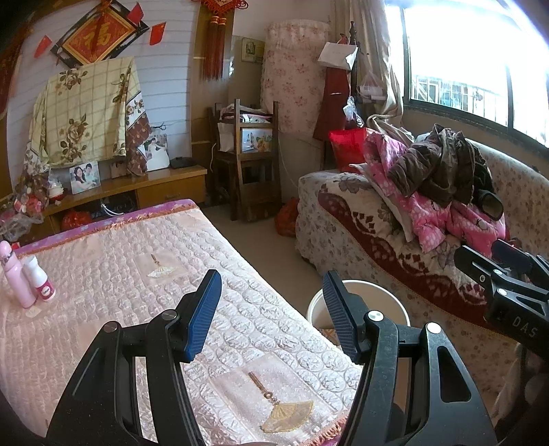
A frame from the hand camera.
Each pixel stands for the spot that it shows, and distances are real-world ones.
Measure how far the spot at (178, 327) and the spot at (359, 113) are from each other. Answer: around 1.59 metres
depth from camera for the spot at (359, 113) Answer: around 1.26 metres
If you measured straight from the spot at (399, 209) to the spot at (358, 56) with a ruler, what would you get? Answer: around 1.36 metres
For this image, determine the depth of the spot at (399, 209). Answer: around 0.65 metres
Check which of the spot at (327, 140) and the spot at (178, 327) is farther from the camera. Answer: the spot at (327, 140)
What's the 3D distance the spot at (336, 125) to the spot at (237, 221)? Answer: around 1.00 metres
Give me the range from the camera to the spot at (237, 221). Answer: around 1.59 metres
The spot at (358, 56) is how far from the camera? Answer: around 1.15 metres
